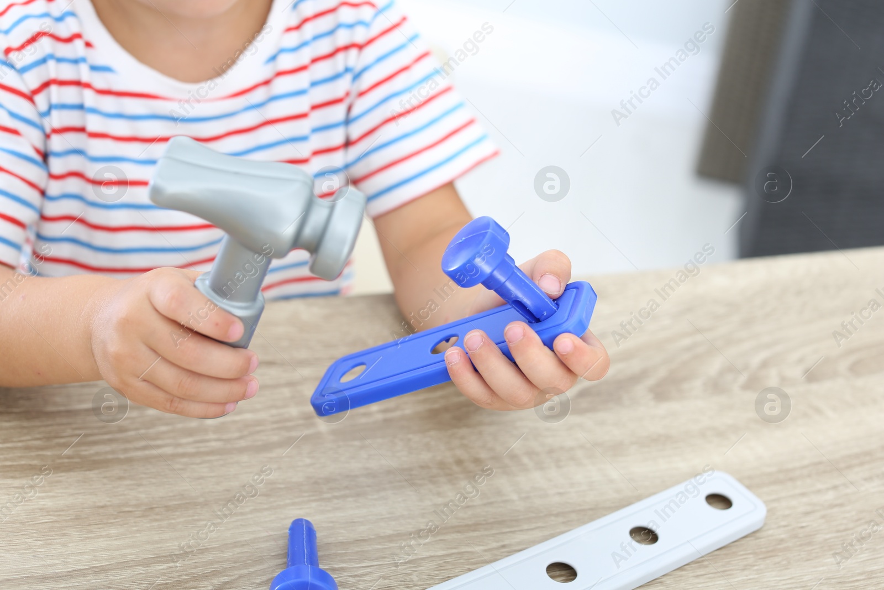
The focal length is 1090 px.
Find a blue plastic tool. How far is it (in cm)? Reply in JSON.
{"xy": [419, 346], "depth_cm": 50.4}
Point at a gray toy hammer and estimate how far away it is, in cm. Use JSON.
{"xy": [256, 221], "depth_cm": 40.6}
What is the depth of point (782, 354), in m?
0.63
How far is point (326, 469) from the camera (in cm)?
52.0
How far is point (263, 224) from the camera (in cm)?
40.6
